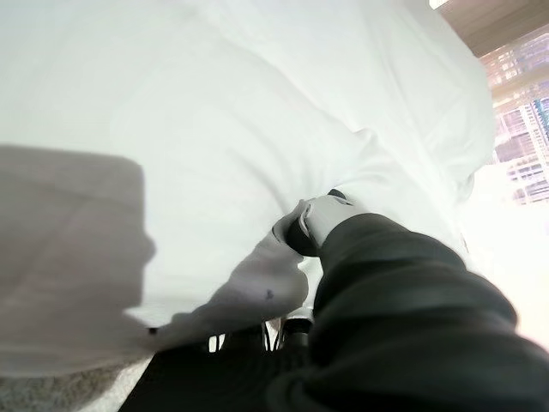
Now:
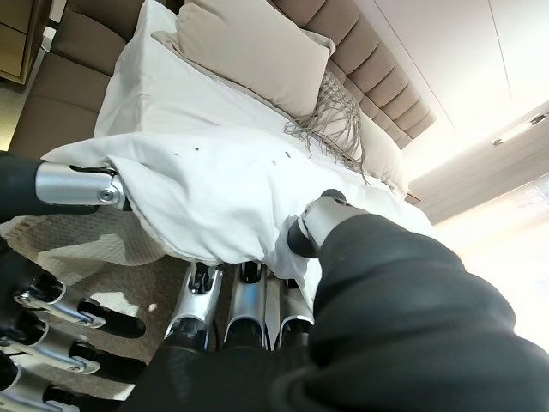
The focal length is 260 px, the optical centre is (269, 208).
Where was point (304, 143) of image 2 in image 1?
out of view
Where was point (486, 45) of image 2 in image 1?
out of view
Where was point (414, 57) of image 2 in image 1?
out of view
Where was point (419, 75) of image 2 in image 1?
out of view
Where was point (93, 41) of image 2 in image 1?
out of view
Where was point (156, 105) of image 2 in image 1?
out of view
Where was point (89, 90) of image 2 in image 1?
out of view
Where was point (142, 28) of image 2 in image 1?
out of view
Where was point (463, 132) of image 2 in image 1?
out of view
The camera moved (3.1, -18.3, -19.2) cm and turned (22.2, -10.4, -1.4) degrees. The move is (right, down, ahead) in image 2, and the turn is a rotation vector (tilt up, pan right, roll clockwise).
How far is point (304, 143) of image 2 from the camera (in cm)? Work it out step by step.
Same point in image 1: out of view, so can't triangulate
Depth by eye ≈ 102.2 cm
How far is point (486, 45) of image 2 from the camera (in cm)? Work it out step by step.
Same point in image 1: out of view, so can't triangulate
Depth by eye ≈ 152.3 cm
